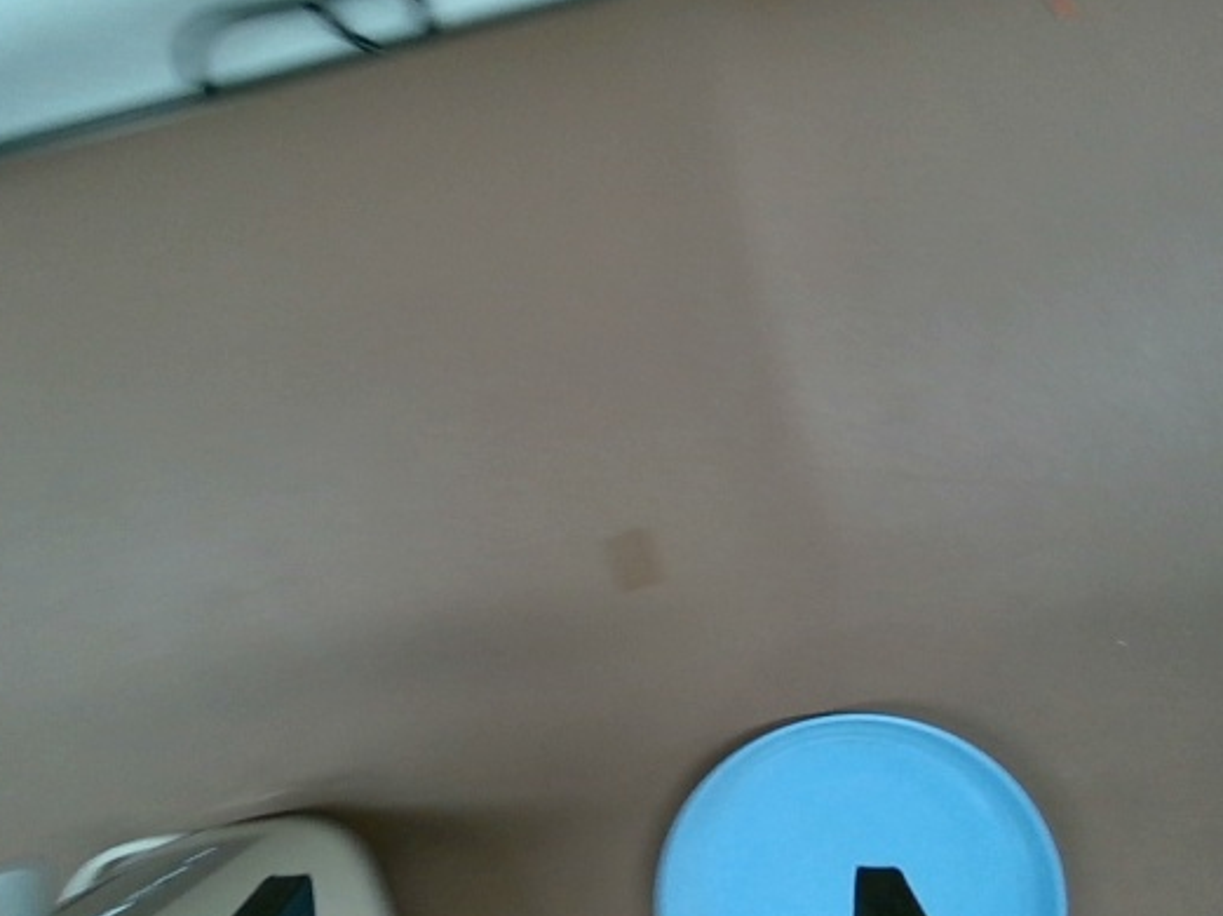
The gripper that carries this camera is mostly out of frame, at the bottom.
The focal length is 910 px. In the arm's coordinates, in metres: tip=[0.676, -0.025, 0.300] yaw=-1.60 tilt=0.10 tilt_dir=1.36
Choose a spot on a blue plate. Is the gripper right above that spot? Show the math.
Blue plate: at (836, 795)
Spot straight below the gripper: (690, 626)
Gap right in the picture ≈ 0.074 m
Gap up in the picture ≈ -0.086 m
Picture right, in the arm's axes = (cos(yaw), sin(yaw)) = (cos(-1.60), sin(-1.60)) = (-0.029, -1.000)
Picture up, in the arm's axes = (-sin(yaw), cos(yaw)) = (1.000, -0.029)
Move = gap right × picture right + gap up × picture up = 0.074 × (-0.029, -1.000) + (-0.086) × (1.000, -0.029) = (-0.088, -0.072) m
New position = tip + move = (0.676, -0.025) + (-0.088, -0.072) = (0.588, -0.097) m
Length of the move = √((-0.088)² + (-0.072)²) = 0.114 m
Lined up (within 0.02 m)? 0.114 ≥ 0.02, so no
